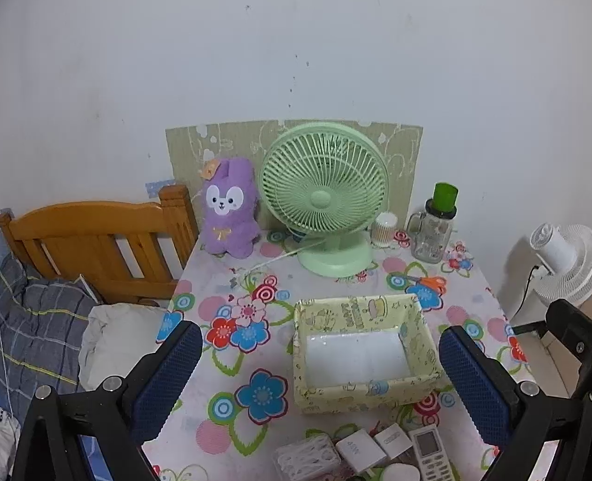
**Question:** What distance is point [346, 269] from the camera at?
1) 60 centimetres 2) 105 centimetres
**Answer:** 1

**Question:** what depth is point [363, 210] at
1) 30 centimetres 2) 46 centimetres
**Answer:** 2

**Question:** Identify whichever of point [490, 129] and point [421, 19] lies farther from the camera.
1) point [421, 19] 2) point [490, 129]
**Answer:** 2

**Question:** Distance of point [367, 9] from the lens?
1) 42 centimetres 2) 20 centimetres
**Answer:** 1

**Question:** Tell me the distance from the viewpoint to point [193, 299].
1) 34 centimetres 2) 56 centimetres
**Answer:** 2

**Question:** distance from camera to point [293, 109]?
1) 143 centimetres 2) 56 centimetres 3) 90 centimetres
**Answer:** 2

